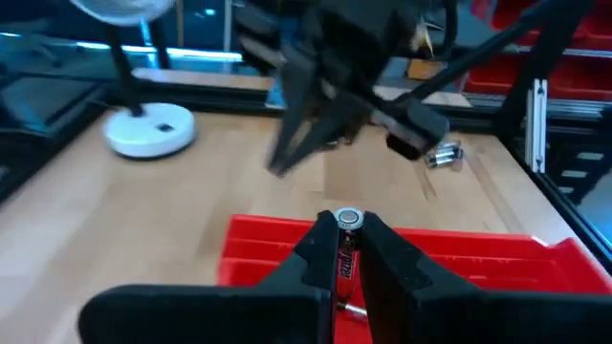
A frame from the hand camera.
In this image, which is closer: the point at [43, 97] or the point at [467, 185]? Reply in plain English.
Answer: For the point at [43, 97] versus the point at [467, 185], closer to the camera is the point at [467, 185].
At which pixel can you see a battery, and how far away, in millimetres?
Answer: [348, 238], 101 mm
